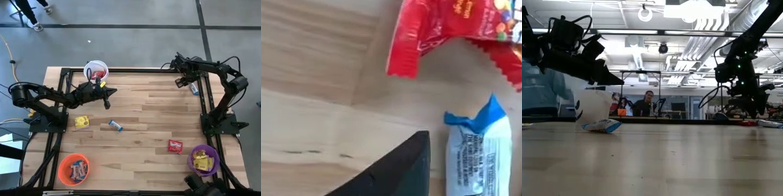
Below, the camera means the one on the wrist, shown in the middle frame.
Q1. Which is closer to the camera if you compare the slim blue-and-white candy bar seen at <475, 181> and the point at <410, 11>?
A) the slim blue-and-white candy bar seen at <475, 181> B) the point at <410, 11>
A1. B

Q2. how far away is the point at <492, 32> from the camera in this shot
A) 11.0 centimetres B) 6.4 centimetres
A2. A

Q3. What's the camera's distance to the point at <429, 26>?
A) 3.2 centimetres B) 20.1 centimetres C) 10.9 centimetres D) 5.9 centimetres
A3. C

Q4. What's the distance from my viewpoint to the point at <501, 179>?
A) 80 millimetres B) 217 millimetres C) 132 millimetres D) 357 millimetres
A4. C

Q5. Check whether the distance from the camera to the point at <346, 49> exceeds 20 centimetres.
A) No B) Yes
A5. A

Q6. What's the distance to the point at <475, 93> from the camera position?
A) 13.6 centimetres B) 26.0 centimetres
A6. A

